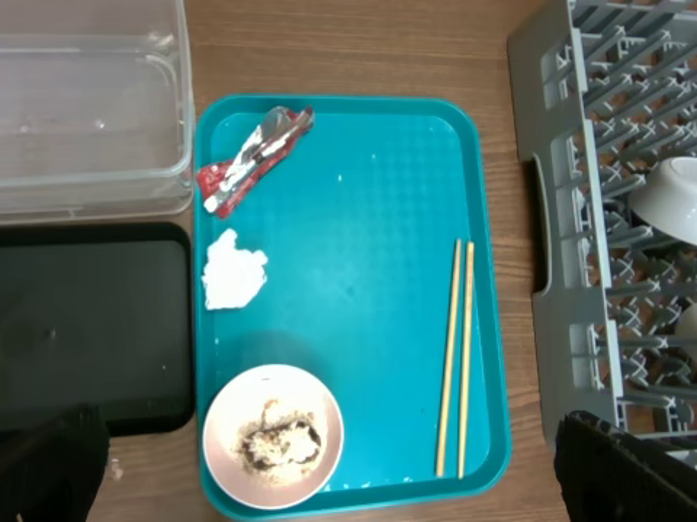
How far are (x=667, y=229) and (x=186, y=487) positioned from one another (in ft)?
1.70

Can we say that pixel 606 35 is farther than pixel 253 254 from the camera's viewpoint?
Yes

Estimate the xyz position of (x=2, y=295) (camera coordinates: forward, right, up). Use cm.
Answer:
(42.0, -31.9, -3.1)

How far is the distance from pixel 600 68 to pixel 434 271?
0.32 m

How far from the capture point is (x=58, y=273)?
43.3 cm

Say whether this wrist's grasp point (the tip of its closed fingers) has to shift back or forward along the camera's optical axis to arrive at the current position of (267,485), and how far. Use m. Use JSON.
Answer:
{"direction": "forward", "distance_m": 0.316}

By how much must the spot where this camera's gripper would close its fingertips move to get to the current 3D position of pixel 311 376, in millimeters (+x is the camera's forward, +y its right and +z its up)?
(323, -29, -69)

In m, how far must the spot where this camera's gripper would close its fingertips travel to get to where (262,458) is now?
0.35

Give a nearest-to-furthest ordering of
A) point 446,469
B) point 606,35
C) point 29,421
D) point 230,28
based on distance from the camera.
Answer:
1. point 29,421
2. point 446,469
3. point 230,28
4. point 606,35

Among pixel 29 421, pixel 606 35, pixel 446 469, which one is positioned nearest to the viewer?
pixel 29 421

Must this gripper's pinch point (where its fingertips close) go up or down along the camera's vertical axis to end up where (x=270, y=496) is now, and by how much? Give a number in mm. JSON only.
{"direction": "down", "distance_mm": 170}

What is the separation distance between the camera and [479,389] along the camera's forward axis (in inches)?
19.47

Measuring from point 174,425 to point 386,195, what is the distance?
31.1 cm

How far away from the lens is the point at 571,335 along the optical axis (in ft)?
1.53

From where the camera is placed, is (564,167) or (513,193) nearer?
(564,167)

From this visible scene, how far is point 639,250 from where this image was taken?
530 mm

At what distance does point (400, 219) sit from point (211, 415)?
26.9 centimetres

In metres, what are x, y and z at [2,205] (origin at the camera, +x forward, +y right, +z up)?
(0.391, -0.296, 0.048)

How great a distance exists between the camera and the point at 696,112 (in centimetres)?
56.9

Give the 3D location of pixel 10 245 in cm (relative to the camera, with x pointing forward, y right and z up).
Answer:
(42.8, -31.6, 1.4)

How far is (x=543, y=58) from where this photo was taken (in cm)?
50.8

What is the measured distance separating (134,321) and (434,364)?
0.983 ft

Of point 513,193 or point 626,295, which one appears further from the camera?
point 513,193

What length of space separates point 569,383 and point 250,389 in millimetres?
308

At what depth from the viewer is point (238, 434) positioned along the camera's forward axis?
1.385ft

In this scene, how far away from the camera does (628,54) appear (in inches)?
22.18

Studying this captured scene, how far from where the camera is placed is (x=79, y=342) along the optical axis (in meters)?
0.43
